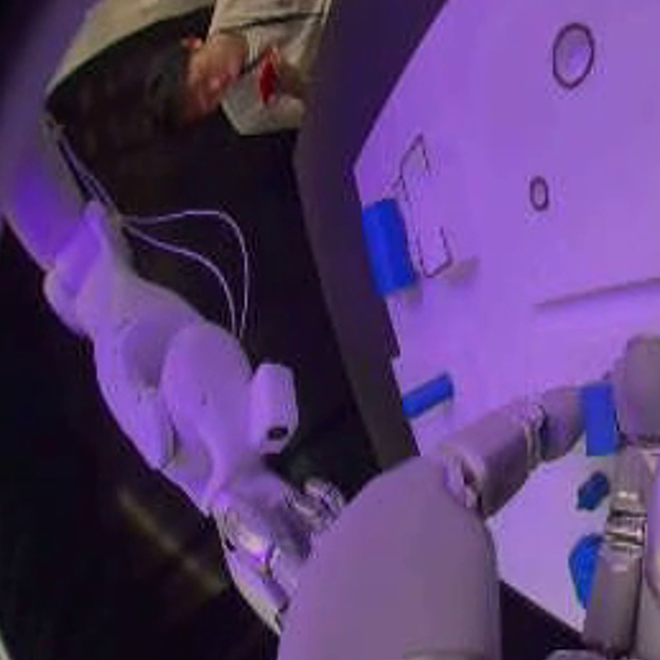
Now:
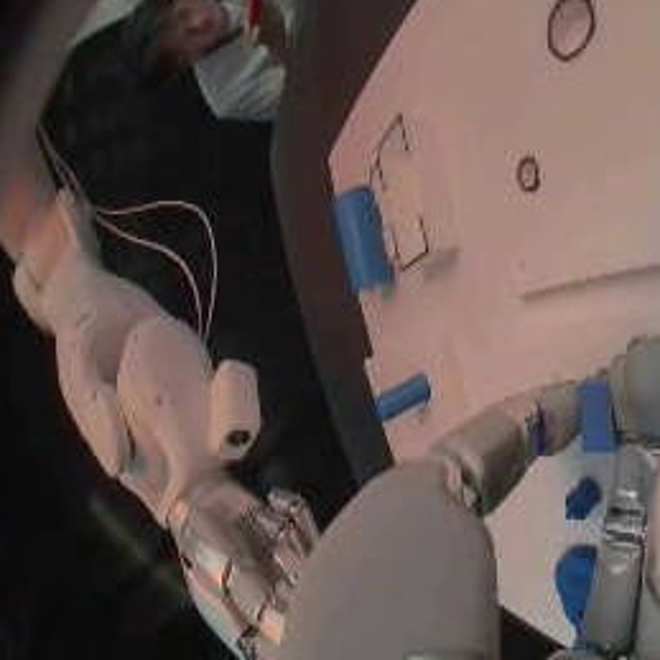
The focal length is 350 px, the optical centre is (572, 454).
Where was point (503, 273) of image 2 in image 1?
[519, 284]
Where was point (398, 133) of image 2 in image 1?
[419, 152]
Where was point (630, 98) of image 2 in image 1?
[629, 122]
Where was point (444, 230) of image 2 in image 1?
[464, 243]
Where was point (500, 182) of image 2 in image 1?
[514, 200]
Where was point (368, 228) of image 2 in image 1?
[393, 238]
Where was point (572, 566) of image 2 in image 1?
[585, 554]
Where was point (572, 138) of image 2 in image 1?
[577, 161]
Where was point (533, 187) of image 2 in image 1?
[544, 205]
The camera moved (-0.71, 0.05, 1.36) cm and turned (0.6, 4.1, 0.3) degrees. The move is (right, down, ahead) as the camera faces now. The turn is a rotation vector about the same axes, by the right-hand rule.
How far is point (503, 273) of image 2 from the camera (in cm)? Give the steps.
Same point in image 1: (519, 284)
Lens distortion: too large to triangulate
Estimated depth ≈ 16.2 cm
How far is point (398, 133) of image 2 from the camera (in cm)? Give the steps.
Same point in image 1: (419, 152)
Lens distortion: too large to triangulate
Estimated depth ≈ 14.9 cm
